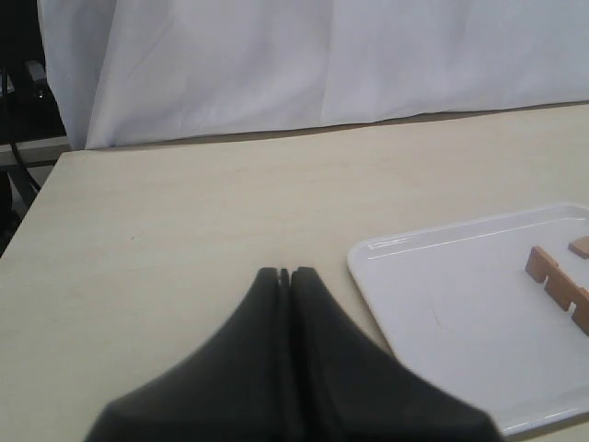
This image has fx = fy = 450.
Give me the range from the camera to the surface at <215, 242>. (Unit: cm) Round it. 47 cm.
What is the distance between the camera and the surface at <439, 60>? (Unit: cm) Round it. 65 cm.
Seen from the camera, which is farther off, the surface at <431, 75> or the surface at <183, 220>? The surface at <431, 75>.
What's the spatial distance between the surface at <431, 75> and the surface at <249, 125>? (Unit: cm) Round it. 28 cm.
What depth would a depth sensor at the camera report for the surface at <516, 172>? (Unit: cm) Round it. 55 cm.
